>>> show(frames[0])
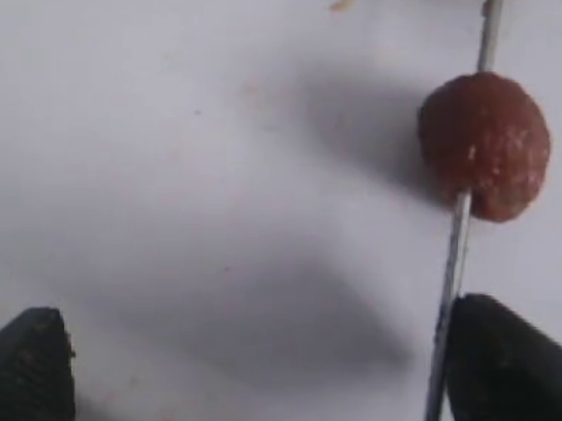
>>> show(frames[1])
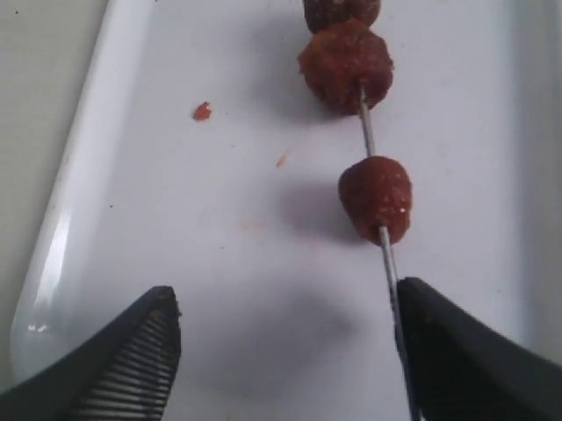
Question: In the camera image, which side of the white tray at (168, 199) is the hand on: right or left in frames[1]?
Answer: right

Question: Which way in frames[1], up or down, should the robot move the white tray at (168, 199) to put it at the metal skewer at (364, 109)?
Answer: up

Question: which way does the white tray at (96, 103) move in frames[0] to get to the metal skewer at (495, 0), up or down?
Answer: up

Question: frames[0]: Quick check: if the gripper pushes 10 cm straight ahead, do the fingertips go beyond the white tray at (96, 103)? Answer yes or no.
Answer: yes

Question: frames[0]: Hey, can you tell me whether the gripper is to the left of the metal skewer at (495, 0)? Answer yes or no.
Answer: yes

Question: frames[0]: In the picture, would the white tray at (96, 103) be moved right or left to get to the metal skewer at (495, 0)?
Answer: right

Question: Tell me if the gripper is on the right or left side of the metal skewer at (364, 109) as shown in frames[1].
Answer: left

